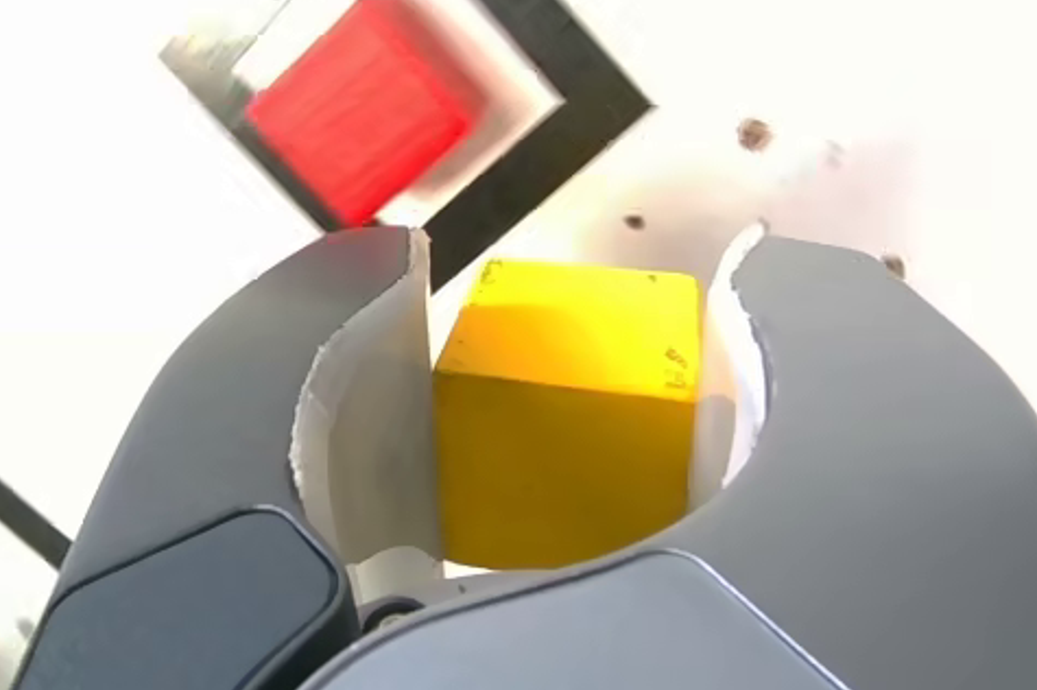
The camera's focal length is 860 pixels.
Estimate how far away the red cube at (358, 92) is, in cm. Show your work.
Actual size ≈ 3.9 cm
Opposite edges: (314, 44), (427, 169)
Size in pixels = sqrt((427 - 314)^2 + (169 - 44)^2) = 169 px
Distance = focal length * actual size / size in pixels = 860 * 3.9 / 169 = 19.8 cm
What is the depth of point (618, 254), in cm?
24.6
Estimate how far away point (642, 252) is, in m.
0.24
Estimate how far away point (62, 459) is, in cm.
31.6
